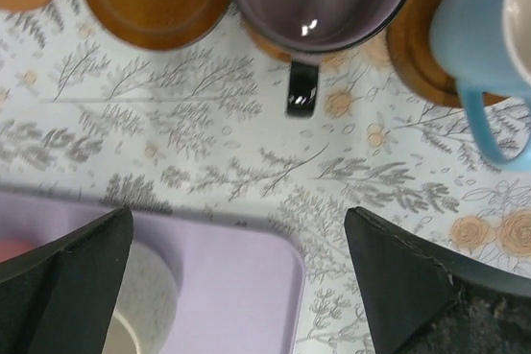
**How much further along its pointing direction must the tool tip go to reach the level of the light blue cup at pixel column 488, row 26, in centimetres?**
7 centimetres

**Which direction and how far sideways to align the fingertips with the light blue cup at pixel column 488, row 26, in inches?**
4 inches to the right

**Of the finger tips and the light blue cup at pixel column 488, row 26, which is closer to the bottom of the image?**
the finger tips

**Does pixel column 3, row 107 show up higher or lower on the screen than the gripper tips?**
higher

